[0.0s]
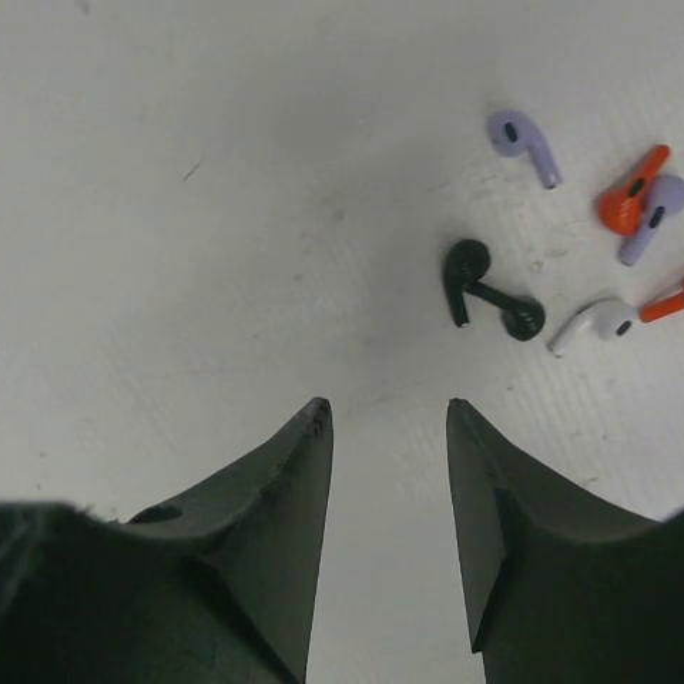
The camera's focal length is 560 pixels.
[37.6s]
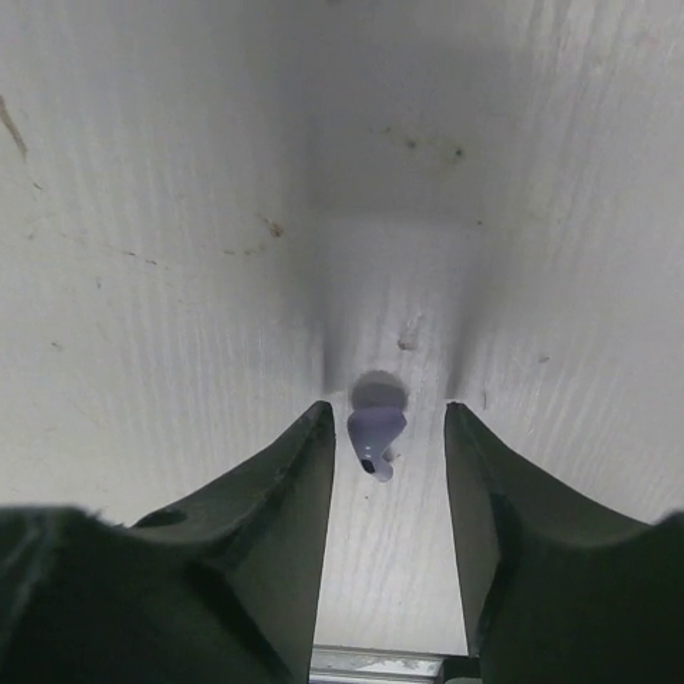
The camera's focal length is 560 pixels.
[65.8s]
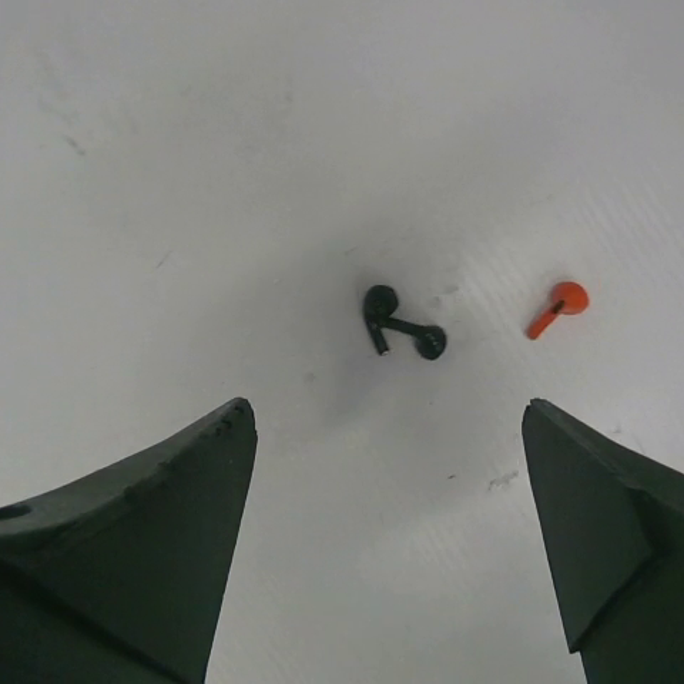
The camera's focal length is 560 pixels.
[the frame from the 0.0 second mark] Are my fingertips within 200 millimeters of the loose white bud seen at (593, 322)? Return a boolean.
True

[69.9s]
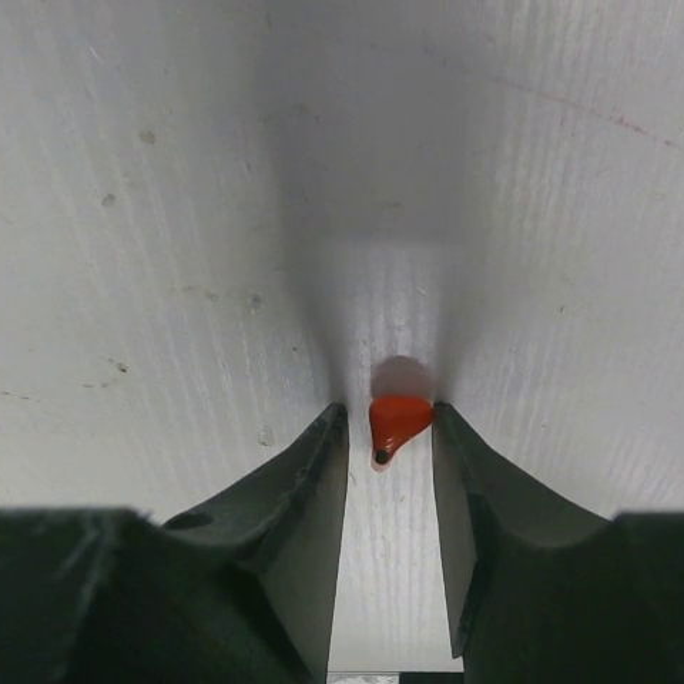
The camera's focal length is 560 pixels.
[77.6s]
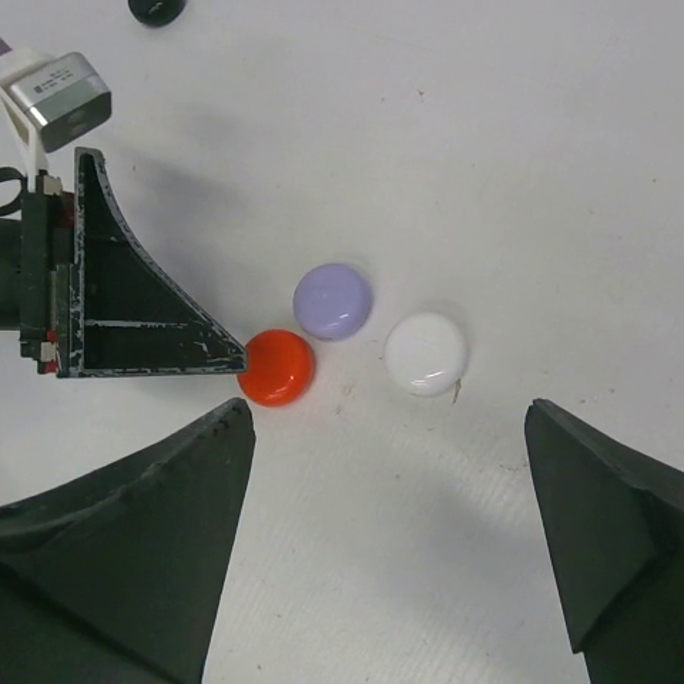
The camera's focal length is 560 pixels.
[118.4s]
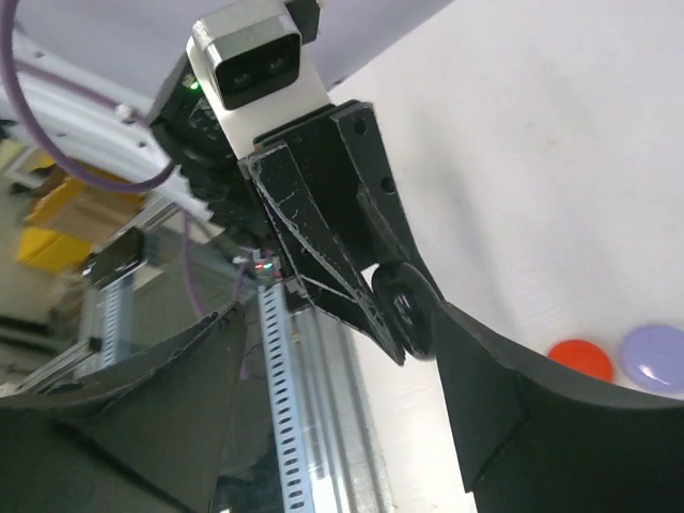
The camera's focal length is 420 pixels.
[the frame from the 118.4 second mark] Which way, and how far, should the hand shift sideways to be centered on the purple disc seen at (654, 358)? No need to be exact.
Right by 224 millimeters.

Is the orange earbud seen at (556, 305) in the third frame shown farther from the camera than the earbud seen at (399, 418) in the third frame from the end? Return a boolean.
True

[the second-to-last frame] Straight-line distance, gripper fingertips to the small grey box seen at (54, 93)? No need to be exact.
236 millimeters.

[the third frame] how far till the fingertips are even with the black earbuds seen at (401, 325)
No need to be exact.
90 millimeters.

